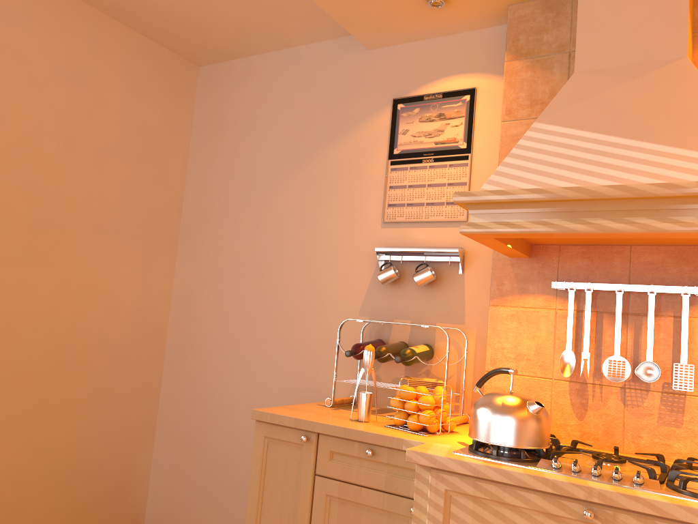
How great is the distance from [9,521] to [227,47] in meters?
2.60

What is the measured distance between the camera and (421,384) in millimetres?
2374

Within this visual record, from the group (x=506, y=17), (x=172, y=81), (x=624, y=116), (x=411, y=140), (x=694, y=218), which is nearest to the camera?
(x=694, y=218)

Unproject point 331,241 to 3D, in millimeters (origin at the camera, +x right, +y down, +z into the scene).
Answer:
(-86, -103, 2985)

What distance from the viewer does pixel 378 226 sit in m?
2.86

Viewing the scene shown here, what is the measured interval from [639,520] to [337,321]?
1653 millimetres

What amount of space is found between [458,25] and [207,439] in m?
2.41

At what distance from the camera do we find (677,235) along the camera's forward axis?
1619 millimetres

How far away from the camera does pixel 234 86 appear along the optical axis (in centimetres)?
348

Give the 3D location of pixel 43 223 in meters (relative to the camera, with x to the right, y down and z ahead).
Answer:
(-1.44, -0.18, 2.85)

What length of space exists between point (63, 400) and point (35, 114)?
136 centimetres

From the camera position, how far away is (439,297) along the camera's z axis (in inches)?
104

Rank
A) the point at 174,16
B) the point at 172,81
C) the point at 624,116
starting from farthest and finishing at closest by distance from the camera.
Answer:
the point at 172,81 → the point at 174,16 → the point at 624,116

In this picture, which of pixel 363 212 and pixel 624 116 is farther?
pixel 363 212

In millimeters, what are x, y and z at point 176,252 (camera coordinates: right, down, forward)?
(-1009, -58, 3543)

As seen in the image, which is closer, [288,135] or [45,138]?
[45,138]

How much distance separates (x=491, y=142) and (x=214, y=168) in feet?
5.36

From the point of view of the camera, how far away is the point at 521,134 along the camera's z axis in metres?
2.40

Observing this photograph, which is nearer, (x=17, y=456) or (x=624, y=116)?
(x=624, y=116)

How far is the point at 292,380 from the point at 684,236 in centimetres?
192

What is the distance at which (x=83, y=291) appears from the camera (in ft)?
9.94

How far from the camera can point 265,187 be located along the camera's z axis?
326 centimetres

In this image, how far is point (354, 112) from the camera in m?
3.02
